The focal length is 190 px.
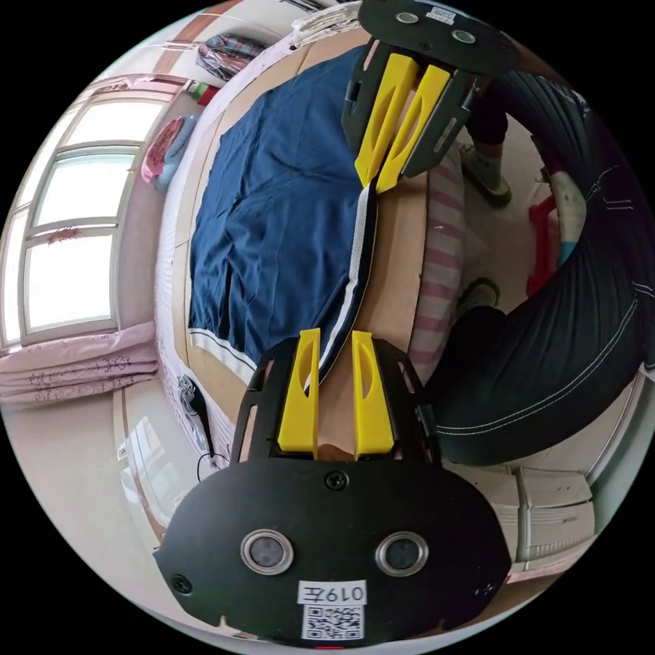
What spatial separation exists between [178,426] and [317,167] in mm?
2921

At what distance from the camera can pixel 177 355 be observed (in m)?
1.50

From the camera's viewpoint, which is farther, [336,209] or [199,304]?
[199,304]

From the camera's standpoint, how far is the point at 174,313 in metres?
1.34

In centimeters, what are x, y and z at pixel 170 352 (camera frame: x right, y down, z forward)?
(-181.1, 21.2, 170.7)

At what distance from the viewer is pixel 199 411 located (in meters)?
1.16

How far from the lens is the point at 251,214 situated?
485mm

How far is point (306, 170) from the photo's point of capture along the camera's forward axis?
0.39 metres

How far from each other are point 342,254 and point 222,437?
52.46 inches

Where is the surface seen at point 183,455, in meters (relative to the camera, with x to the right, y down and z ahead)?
(-1.661, 1.362, 1.490)

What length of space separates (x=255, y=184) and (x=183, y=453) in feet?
8.34

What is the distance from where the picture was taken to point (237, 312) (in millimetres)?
555

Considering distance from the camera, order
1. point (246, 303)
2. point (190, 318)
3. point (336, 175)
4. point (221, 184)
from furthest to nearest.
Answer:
point (190, 318) > point (221, 184) > point (246, 303) > point (336, 175)

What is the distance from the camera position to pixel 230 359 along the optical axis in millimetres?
672

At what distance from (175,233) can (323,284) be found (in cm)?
181.5

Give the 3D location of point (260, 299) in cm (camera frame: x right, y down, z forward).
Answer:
(-18.6, -8.9, 48.3)

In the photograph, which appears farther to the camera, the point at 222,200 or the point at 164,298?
the point at 164,298

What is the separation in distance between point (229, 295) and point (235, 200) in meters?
0.35

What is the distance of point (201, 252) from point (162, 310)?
186.2 centimetres

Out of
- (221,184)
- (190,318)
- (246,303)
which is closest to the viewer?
(246,303)

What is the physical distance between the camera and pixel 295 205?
404 mm

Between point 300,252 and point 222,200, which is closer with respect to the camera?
point 300,252
